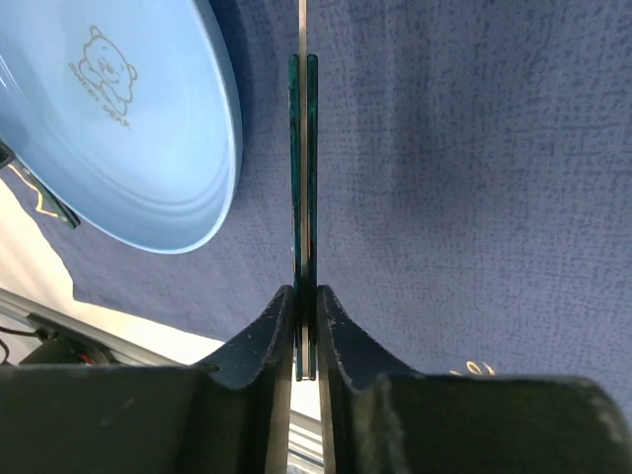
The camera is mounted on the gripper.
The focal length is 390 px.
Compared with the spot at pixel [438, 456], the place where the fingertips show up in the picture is higher.
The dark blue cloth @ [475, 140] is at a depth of 134 mm.
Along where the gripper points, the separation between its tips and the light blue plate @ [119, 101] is 108 mm.
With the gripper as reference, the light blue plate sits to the left.
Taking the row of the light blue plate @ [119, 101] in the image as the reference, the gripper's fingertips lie below it.
